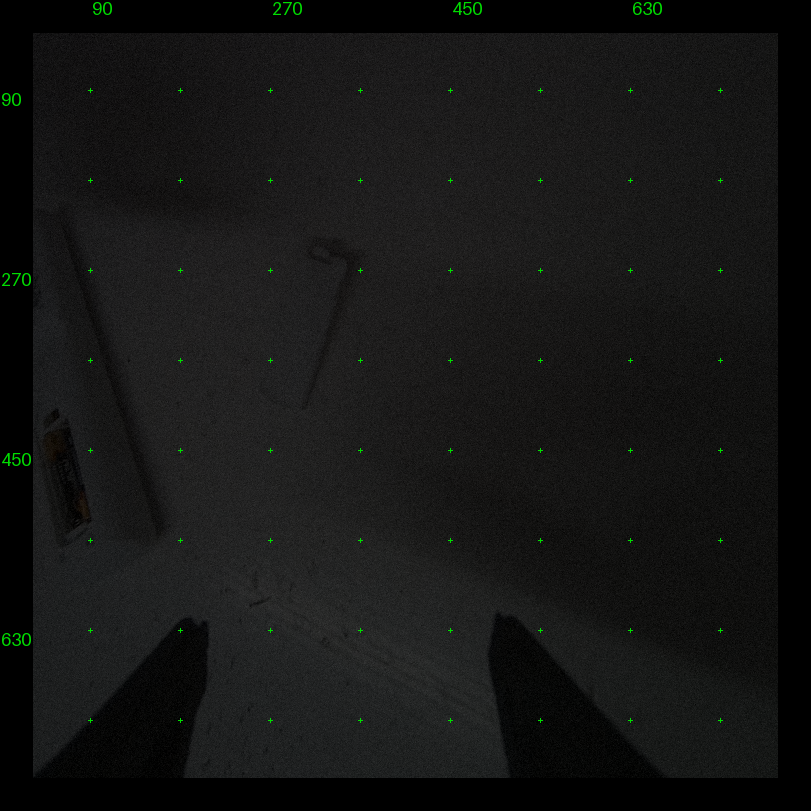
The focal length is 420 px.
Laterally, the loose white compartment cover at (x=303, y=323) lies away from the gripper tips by 1.7 cm left.
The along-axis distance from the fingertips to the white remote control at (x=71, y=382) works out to 12.3 cm.
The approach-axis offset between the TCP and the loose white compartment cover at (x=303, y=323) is 10.7 cm.
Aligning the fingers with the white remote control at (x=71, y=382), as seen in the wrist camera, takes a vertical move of 0.4 cm up.
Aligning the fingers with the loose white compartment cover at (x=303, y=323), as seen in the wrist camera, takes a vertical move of 3.6 cm up.
